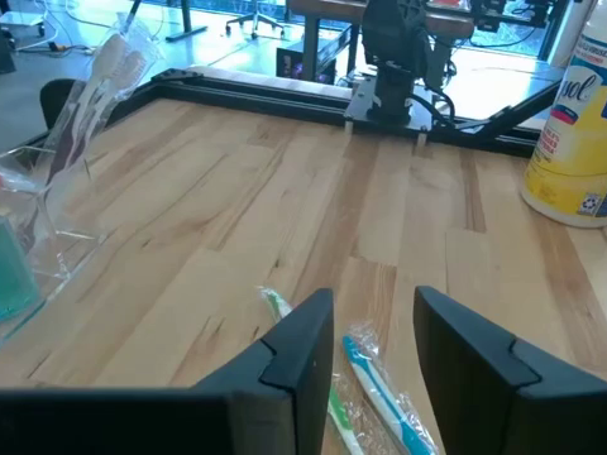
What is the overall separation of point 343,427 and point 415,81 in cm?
50.5

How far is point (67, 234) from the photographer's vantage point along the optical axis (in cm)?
37.5

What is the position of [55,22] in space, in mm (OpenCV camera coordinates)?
(-2282, -1896, 3979)

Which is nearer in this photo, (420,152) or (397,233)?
(397,233)

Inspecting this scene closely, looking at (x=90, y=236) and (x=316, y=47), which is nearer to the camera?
(x=90, y=236)

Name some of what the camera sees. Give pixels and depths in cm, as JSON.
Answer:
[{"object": "wrapped toothbrush", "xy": [374, 392], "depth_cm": 25.6}]

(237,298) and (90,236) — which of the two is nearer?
(237,298)

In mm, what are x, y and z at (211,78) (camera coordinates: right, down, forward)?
(-152, -249, 702)

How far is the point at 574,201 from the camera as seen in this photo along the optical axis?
401mm

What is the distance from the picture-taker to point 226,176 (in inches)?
18.59

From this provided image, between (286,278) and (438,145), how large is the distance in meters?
0.349

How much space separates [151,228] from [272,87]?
386mm

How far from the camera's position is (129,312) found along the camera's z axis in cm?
30.7

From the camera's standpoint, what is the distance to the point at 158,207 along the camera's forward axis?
0.415 meters

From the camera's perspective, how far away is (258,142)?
548 mm

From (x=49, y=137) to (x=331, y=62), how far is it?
7.958 feet

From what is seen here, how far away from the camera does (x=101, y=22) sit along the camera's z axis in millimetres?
4065

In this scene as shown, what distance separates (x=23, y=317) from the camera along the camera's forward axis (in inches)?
11.70
